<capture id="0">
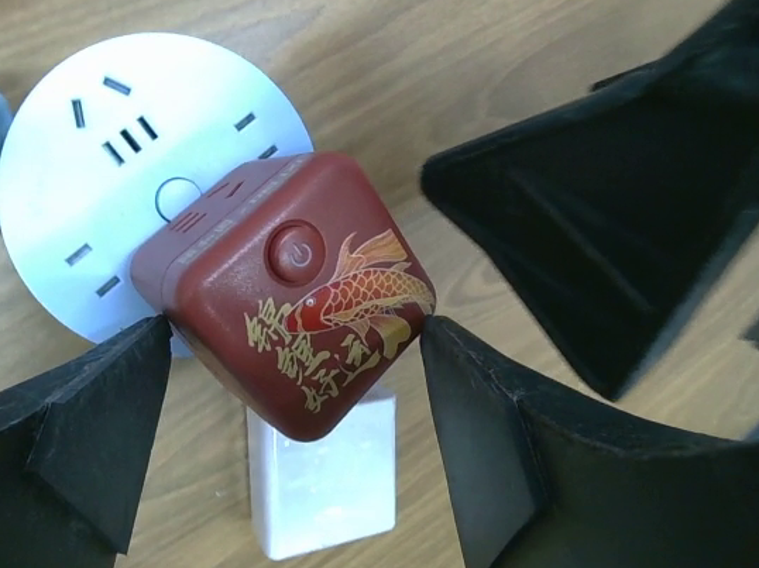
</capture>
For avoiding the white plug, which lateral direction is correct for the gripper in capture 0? Right.
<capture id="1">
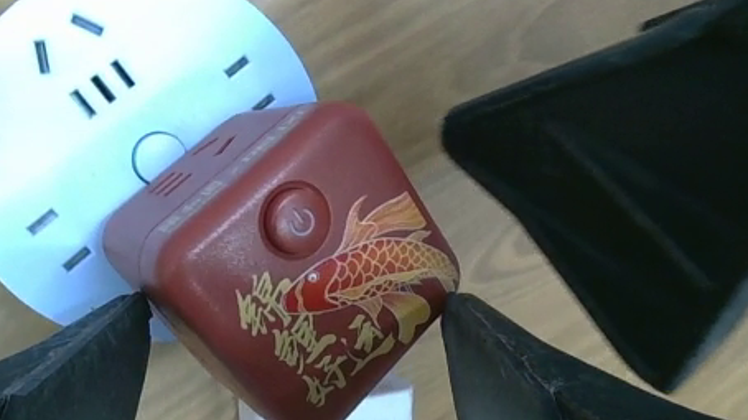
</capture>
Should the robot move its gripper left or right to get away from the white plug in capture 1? Right.
